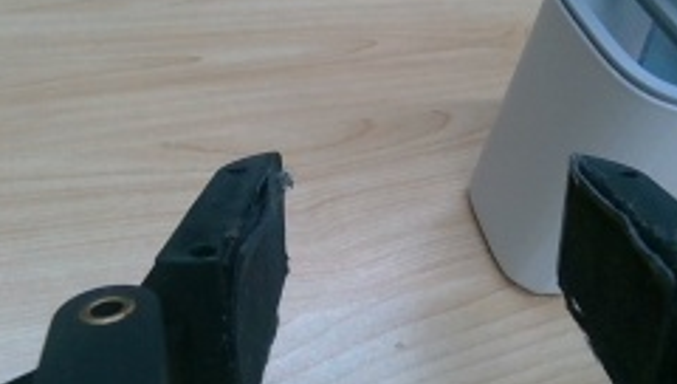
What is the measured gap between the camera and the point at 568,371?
9.12 inches

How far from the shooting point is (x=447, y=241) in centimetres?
26.2

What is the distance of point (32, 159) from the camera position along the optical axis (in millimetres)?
257

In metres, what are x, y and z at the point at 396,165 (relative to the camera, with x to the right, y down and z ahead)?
(0.027, -0.013, 0.286)

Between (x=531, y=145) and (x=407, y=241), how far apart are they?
69 mm

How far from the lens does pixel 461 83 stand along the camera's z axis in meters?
0.33

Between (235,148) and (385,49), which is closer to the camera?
(235,148)

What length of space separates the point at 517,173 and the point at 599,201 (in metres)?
0.14

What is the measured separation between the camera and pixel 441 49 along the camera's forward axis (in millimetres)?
347

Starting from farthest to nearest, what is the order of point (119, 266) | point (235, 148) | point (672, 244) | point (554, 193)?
point (235, 148), point (119, 266), point (554, 193), point (672, 244)

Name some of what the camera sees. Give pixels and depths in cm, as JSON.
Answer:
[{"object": "holder", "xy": [672, 139], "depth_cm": 17.0}]

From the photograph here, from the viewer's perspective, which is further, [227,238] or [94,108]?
[94,108]

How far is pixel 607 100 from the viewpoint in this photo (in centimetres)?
17.4

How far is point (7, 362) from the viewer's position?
205 millimetres

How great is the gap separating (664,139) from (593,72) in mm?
28

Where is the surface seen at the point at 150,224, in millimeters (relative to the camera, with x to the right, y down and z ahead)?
(-74, 13, 246)

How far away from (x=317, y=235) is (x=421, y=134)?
8.3 centimetres

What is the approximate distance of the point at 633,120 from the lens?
0.559 feet
